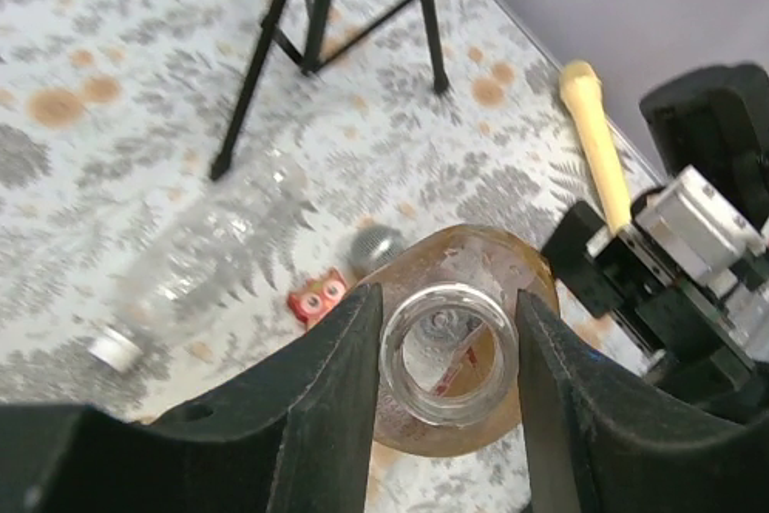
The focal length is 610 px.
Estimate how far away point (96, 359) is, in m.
0.454
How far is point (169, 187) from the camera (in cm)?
52.9
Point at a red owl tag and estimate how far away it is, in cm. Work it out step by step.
Pixel: (321, 294)
Opposite edges: (296, 314), (341, 274)
Size in pixels = sqrt((341 - 296)**2 + (314 - 274)**2) = 60 px
Actual size ~ 5.2 cm
Distance from the camera = focal length * actual size / size in pixels = 610 * 5.2 / 60 = 52.9 cm
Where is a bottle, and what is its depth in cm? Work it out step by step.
Pixel: (170, 294)
Opposite edges: (102, 360), (298, 165)
Size in pixels = sqrt((298 - 102)**2 + (360 - 165)**2) = 276 px
Actual size ~ 24.0 cm
Distance from the camera = focal length * actual size / size in pixels = 610 * 24.0 / 276 = 53.0 cm
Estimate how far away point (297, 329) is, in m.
0.515
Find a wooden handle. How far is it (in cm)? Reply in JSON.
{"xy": [579, 82], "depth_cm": 70.5}
